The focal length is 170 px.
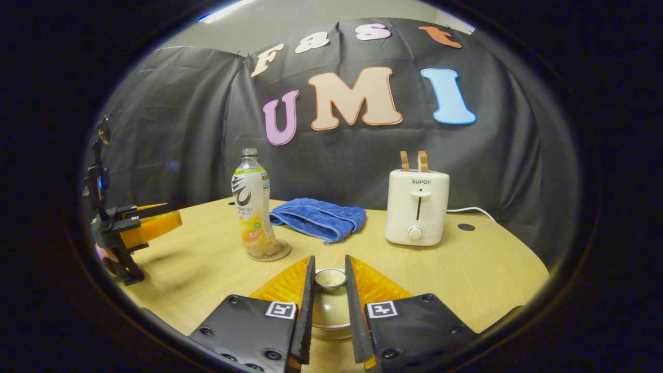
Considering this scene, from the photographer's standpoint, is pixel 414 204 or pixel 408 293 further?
pixel 414 204

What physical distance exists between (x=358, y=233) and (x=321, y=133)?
0.481 metres

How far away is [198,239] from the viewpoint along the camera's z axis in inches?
11.87

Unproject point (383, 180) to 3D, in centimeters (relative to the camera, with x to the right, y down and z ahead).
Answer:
(19.0, -4.3, 58.9)

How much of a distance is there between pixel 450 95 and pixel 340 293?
0.713 m

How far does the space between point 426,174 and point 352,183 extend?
1.245 feet

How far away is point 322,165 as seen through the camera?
676 mm

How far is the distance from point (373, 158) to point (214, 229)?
0.594 meters

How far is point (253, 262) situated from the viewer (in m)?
0.248

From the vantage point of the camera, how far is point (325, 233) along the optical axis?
0.371 meters

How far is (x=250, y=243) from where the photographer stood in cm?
24.8

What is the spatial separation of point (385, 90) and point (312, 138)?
38.1 cm

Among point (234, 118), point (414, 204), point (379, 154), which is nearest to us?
point (414, 204)

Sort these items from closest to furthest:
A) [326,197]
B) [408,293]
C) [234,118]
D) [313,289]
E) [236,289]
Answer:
[408,293]
[313,289]
[236,289]
[326,197]
[234,118]

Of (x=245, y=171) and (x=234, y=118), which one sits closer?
(x=245, y=171)

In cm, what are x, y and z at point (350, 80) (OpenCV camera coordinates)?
(8.0, -52.5, 55.1)

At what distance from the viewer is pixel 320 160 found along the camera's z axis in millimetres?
676

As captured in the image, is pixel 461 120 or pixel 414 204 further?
pixel 461 120

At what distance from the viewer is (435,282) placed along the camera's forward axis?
17.5cm

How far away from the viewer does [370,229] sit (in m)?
0.422

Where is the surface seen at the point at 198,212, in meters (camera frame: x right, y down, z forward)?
(-0.557, 0.104, 0.525)

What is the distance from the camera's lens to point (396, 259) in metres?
0.261

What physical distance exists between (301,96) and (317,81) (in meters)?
0.115
